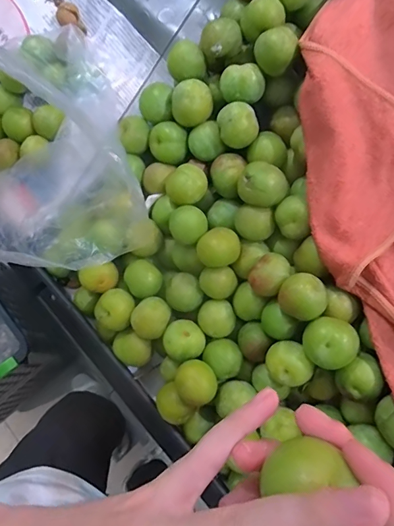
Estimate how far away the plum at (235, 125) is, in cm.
39.3
